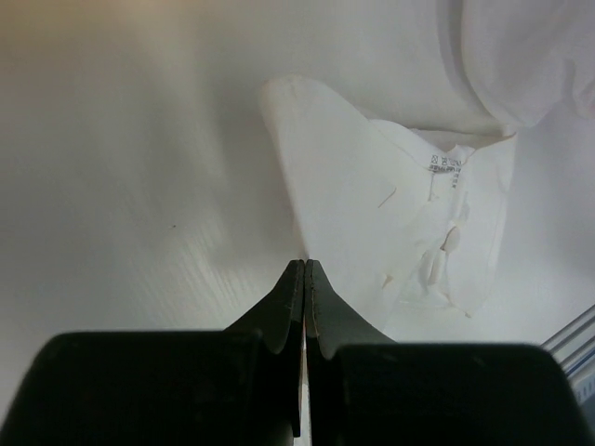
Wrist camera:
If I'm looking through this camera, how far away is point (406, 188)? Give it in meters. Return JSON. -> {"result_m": 0.279}
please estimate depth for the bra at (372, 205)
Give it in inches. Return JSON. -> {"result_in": 10.7}
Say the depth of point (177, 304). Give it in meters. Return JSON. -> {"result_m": 0.242}
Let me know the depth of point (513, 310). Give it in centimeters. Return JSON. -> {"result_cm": 38.3}
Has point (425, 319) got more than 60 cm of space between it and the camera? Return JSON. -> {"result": false}
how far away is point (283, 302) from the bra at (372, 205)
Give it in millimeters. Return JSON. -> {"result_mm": 187}
